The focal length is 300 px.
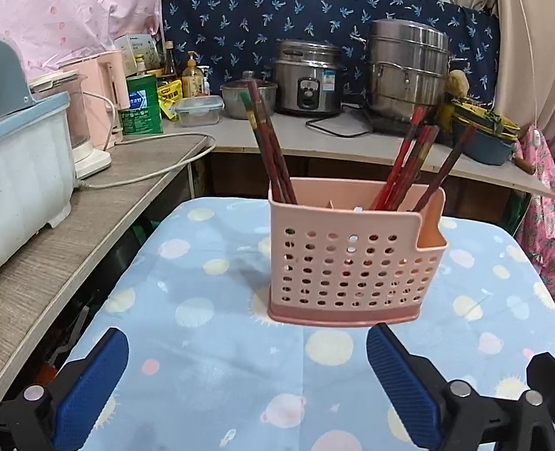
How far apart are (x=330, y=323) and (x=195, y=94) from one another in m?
0.991

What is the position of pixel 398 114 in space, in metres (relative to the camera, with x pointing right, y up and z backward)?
(0.379, 0.344, -0.841)

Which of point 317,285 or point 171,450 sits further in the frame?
point 317,285

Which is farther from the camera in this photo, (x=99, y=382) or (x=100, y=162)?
(x=100, y=162)

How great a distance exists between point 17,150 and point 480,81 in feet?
4.601

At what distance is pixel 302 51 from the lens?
2.795 feet

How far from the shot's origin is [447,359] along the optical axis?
0.273 meters

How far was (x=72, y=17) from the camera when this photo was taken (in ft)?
1.739

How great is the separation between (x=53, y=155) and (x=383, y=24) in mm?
905

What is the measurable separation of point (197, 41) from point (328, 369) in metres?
1.301

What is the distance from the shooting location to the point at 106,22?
73.3 centimetres

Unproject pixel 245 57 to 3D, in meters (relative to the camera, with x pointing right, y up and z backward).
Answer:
(-0.119, 0.709, -1.131)

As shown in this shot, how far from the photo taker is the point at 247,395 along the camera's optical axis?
0.249 meters

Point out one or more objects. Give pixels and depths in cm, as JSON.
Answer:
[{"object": "steel steamer pot", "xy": [408, 69], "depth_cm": 73.6}, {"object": "rice cooker", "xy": [305, 78], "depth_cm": 88.2}, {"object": "pink perforated utensil holder", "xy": [354, 260], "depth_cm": 27.5}, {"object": "blue planet-print cloth", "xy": [234, 412], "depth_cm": 23.3}, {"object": "wooden counter", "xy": [72, 240], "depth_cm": 33.6}]

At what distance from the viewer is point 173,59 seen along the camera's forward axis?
101.9 centimetres

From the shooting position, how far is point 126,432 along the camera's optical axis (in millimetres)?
201

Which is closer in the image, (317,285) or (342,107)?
(317,285)

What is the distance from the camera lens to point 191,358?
0.916ft
